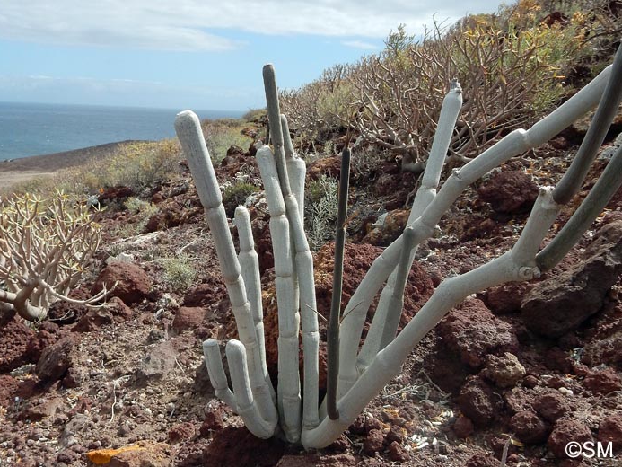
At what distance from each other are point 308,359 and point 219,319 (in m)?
1.52

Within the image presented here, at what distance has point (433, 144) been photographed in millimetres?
2187

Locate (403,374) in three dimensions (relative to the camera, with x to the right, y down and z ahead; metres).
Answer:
(0.44, 0.67, 2.61)

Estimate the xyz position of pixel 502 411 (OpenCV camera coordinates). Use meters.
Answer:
(0.80, 0.75, 2.29)

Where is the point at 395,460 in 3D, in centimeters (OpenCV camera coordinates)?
(33, 89, 214)

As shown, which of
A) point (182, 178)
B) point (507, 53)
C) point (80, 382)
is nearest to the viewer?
point (80, 382)

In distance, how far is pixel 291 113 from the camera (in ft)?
31.1

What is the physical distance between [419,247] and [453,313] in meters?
1.08

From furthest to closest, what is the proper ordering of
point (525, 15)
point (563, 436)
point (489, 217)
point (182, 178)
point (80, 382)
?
point (182, 178)
point (525, 15)
point (489, 217)
point (80, 382)
point (563, 436)

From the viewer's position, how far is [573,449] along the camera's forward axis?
199 cm

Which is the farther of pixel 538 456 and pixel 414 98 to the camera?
pixel 414 98

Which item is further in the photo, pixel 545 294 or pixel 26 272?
pixel 26 272

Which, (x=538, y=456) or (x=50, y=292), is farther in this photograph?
(x=50, y=292)

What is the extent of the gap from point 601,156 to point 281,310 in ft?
9.74

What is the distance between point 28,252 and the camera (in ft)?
13.6

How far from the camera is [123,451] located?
2.38 meters

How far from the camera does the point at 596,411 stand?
2147 mm

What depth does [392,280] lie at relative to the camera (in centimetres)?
223

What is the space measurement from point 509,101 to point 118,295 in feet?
12.5

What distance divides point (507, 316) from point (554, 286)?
0.95 ft

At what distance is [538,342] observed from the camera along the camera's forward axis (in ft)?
8.65

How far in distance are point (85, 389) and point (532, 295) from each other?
2.50 metres

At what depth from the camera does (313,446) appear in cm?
224
